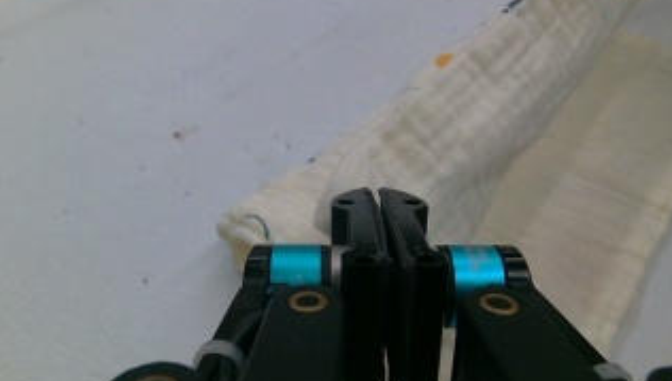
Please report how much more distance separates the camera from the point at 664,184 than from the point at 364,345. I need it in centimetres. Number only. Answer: 13.7
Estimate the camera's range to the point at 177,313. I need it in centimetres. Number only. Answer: 17.2
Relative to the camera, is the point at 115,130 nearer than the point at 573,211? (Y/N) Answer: N
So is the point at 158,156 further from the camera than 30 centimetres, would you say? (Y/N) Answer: N
